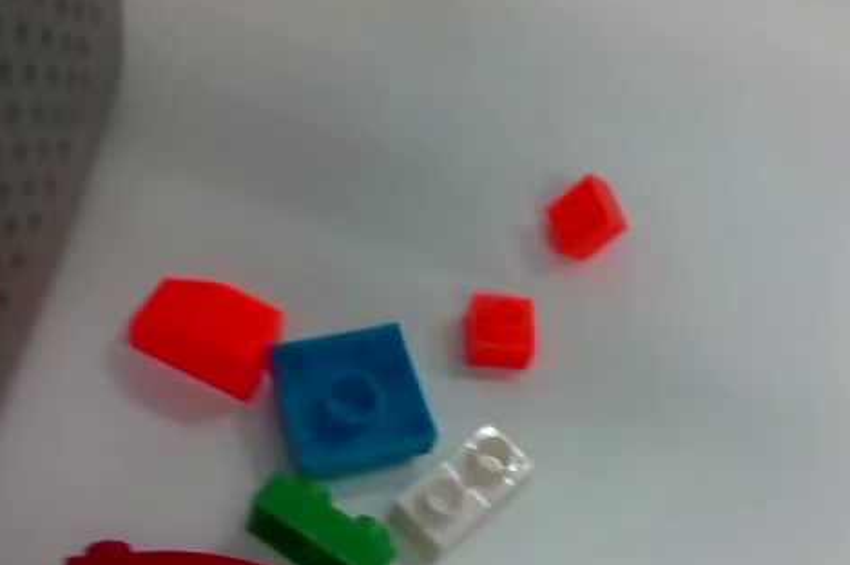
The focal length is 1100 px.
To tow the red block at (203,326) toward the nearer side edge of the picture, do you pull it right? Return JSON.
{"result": "no"}
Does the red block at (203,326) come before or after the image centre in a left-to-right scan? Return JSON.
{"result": "before"}
